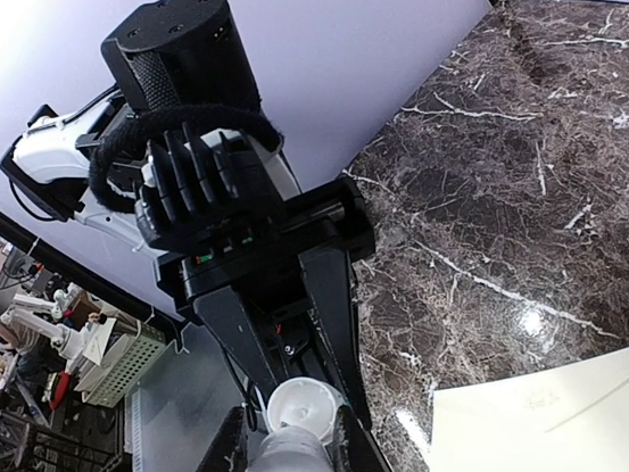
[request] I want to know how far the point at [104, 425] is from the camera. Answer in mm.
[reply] ~2495 mm
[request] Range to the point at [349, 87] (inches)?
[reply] ~26.9 in
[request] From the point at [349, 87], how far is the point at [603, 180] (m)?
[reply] ~0.475 m
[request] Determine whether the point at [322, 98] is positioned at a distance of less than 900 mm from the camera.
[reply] yes
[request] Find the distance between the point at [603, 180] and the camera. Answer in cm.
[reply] ~34.0 cm
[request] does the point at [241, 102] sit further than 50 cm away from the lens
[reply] no
